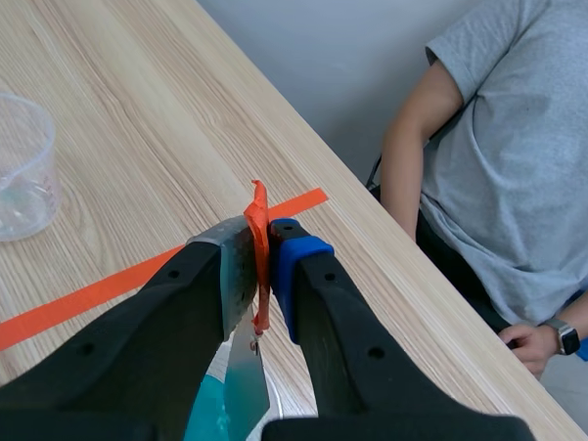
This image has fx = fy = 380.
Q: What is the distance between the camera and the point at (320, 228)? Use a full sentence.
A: The estimated depth of the point at (320, 228) from the camera is 17.1 in.
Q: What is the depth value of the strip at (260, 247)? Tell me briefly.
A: The strip at (260, 247) is at a depth of 4.7 in.
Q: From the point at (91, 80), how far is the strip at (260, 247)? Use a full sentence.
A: The vector from the point at (91, 80) to the strip at (260, 247) has a length of 17.0 in.
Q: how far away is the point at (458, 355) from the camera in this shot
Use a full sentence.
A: In this image, the depth of the point at (458, 355) is roughly 15.6 in.
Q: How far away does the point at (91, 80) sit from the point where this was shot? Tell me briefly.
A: The depth of the point at (91, 80) is 17.5 in.
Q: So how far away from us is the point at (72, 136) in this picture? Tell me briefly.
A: The depth of the point at (72, 136) is 15.5 in.
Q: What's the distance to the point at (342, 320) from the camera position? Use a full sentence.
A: In camera coordinates, the point at (342, 320) has a depth of 2.9 in.
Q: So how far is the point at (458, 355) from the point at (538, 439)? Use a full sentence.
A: The estimated distance from the point at (538, 439) to the point at (458, 355) is 4.2 in.
